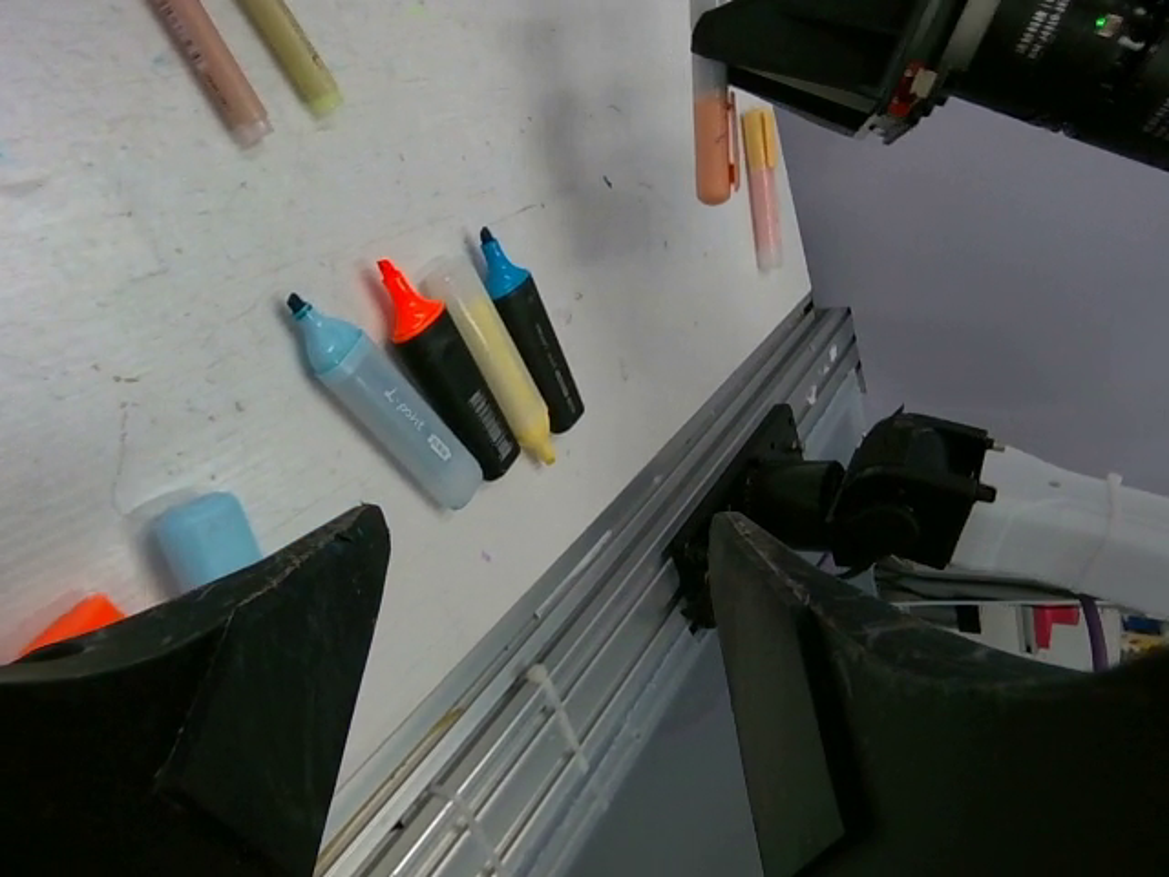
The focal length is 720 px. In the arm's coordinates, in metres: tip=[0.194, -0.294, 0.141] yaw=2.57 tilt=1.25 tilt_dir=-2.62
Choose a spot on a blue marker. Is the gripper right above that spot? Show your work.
Blue marker: at (347, 360)
Spot straight below the gripper: (259, 525)
Offset right in the picture ≈ 0.029 m
Offset up in the picture ≈ 0.056 m
Picture right, in the arm's axes = (cos(yaw), sin(yaw)) = (cos(2.57), sin(2.57)) = (-0.841, 0.541)
Picture up, in the arm's axes = (-sin(yaw), cos(yaw)) = (-0.541, -0.841)
Move = offset right · picture right + offset up · picture up = 0.029 · (-0.841, 0.541) + 0.056 · (-0.541, -0.841) = (-0.055, -0.031) m
Goal = tip + move = (0.194, -0.294) + (-0.055, -0.031) = (0.139, -0.325) m
Distance to move = √((-0.055)² + (-0.031)²) = 0.063 m
Lined up (within 0.02 m)? 0.063 ≥ 0.02, so no
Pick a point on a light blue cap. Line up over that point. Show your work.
Light blue cap: at (205, 534)
Spot straight below the gripper: (259, 525)
Offset right in the picture ≈ -0.016 m
Offset up in the picture ≈ -0.003 m
Picture right, in the arm's axes = (cos(yaw), sin(yaw)) = (cos(2.57), sin(2.57)) = (-0.841, 0.541)
Picture up, in the arm's axes = (-sin(yaw), cos(yaw)) = (-0.541, -0.841)
Move = offset right · picture right + offset up · picture up = -0.016 · (-0.841, 0.541) + (-0.003) · (-0.541, -0.841) = (0.015, -0.006) m
Goal = tip + move = (0.194, -0.294) + (0.015, -0.006) = (0.209, -0.300) m
Distance to move = √(0.015² + (-0.006)²) = 0.016 m
Lined up to begin with (within 0.02 m)? 0.016 < 0.02, so yes
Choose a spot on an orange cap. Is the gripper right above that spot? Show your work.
Orange cap: at (415, 311)
Spot straight below the gripper: (259, 525)
Offset right in the picture ≈ 0.058 m
Offset up in the picture ≈ 0.080 m
Picture right, in the arm's axes = (cos(yaw), sin(yaw)) = (cos(2.57), sin(2.57)) = (-0.841, 0.541)
Picture up, in the arm's axes = (-sin(yaw), cos(yaw)) = (-0.541, -0.841)
Move = offset right · picture right + offset up · picture up = 0.058 · (-0.841, 0.541) + 0.080 · (-0.541, -0.841) = (-0.092, -0.036) m
Goal = tip + move = (0.194, -0.294) + (-0.092, -0.036) = (0.102, -0.330) m
Distance to move = √((-0.092)² + (-0.036)²) = 0.099 m
Lined up (within 0.02 m)? 0.099 ≥ 0.02, so no
